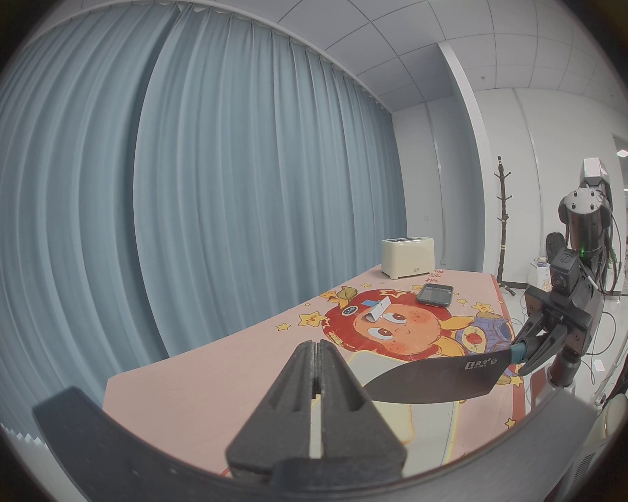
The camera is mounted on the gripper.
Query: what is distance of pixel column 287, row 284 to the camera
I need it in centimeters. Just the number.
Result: 112
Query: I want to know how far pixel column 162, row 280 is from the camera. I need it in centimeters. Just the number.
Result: 63
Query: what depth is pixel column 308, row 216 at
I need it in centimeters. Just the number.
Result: 122
